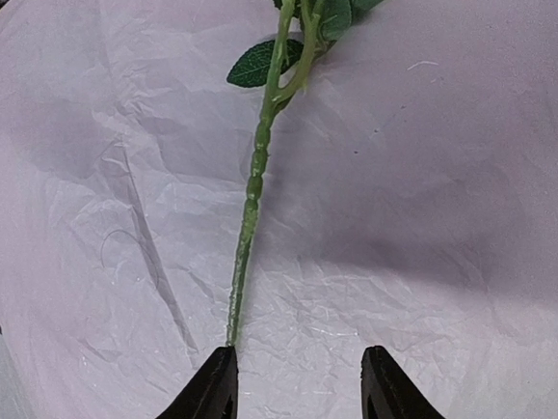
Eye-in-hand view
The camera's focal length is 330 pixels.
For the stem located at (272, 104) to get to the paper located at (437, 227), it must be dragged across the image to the right.
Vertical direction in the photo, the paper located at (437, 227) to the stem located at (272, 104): up.
